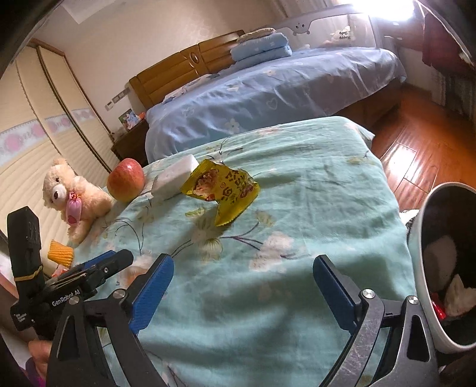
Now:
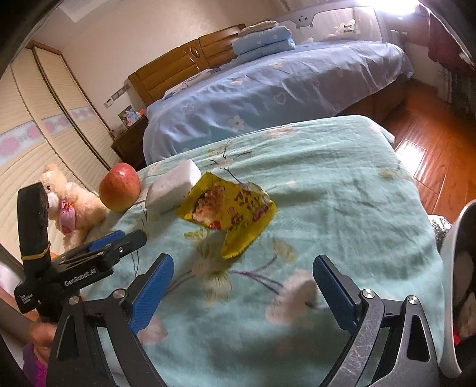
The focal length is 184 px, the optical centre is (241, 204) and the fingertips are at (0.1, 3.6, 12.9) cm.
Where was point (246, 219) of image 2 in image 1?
[234, 193]
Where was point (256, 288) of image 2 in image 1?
[242, 247]
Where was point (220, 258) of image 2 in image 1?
[214, 228]
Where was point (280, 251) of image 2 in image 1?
[262, 219]
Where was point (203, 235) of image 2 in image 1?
[201, 213]
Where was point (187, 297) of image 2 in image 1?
[185, 260]
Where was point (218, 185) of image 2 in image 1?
[214, 169]
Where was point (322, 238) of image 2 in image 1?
[295, 209]
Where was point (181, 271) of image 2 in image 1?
[181, 242]
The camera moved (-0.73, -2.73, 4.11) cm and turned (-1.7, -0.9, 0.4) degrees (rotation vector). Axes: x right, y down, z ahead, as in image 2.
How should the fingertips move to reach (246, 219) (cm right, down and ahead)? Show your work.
Match in image 1: (234, 193)
Lens distortion: small
With the camera's turn undone = (234, 193) rotated by (1.7, 0.9, -0.4) degrees = (237, 188)
Disparity in y = 188 - 219 = -31 px
Pixels from centre = 188 - 204 = -16 px
Depth = (focal length * move down - pixels from centre * move ahead) / disparity = (184 * (-2.73) - (-16) * 4.11) / (-31) = (-502.32 - (-65.76)) / (-31) = -436.56 / (-31) = 14.1 cm
Right of the camera = (x - centre x) * depth / focal length = (246 - 241) * 14.1 / 184 = 0.4 cm
Down from the camera = (y - centre y) * depth / focal length = (219 - 204) * 14.1 / 184 = 1.1 cm
Offset = (right, down, depth) - fingertips = (0.4, 1.1, 14.1) - (0.1, 3.6, 12.9) = (0.3, -2.5, 1.2) cm
Between the fingers? no
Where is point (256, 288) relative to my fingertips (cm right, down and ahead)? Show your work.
Match in image 1: (242, 247)
Lens distortion: too large to triangulate
Depth by eye ~ 12.5 cm
Right of the camera ~ 1.1 cm
Down from the camera ~ 6.2 cm
Offset = (right, down, depth) - fingertips = (1.1, 6.2, 12.5) - (0.1, 3.6, 12.9) = (1.0, 2.6, -0.4) cm
Between the fingers? no
